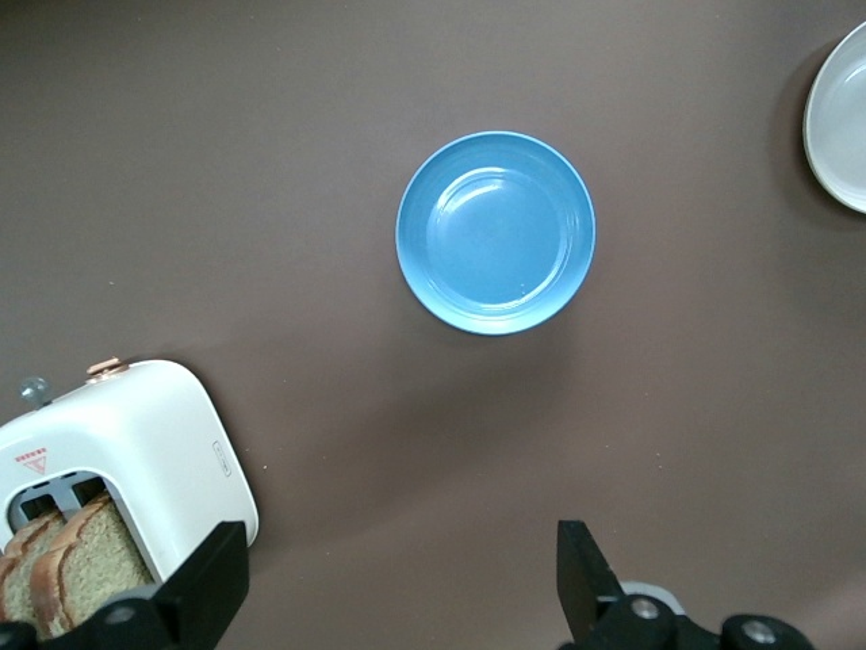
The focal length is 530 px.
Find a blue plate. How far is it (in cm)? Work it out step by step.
Pixel: (495, 233)
Endpoints: (495, 132), (495, 335)
Size in the image = 335 − 132 = 203 px
Actual size ≈ 19.8 cm
Distance = focal length × actual size ÷ size in the image = 530 × 19.8 ÷ 203 = 51.7 cm
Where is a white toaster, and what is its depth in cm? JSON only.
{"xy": [134, 454], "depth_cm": 40.7}
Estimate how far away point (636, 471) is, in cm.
59.6
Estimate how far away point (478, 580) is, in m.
0.611
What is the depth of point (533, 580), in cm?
61.4
